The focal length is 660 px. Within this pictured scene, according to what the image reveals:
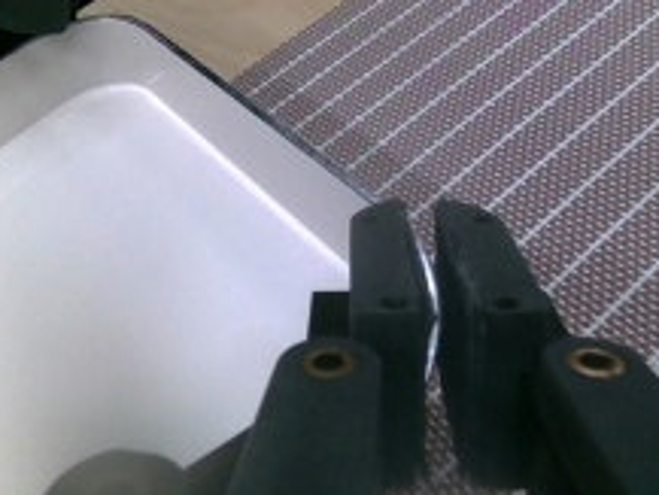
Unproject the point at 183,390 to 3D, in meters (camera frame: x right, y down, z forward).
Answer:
(-0.031, 0.031, 0.147)

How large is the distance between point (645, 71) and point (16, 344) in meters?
0.181

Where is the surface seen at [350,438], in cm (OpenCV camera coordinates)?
(0.2, 1.7, 6.0)

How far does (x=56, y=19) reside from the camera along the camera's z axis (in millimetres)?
170

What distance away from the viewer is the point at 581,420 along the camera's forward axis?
6.1 cm

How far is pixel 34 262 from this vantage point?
0.190 m

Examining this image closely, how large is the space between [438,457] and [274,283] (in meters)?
0.061

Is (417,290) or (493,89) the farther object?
(493,89)

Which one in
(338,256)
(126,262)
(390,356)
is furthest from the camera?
(126,262)

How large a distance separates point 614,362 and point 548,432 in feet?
0.034

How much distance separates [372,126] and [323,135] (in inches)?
0.57

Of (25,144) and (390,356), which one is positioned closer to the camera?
(390,356)

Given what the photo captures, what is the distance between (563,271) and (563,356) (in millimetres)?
79

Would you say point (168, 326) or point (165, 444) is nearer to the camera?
point (165, 444)

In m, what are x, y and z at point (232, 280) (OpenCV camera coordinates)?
(-0.024, 0.008, 0.165)

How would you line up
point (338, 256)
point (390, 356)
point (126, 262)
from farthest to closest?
point (126, 262) → point (338, 256) → point (390, 356)

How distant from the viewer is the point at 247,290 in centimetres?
16.2

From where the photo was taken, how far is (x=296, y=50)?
218 millimetres

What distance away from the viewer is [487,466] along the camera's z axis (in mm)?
79

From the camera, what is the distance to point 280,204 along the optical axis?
0.171 m

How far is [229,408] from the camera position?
0.137 metres

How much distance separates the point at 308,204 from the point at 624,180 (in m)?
0.076

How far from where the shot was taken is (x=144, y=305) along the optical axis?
17.0cm
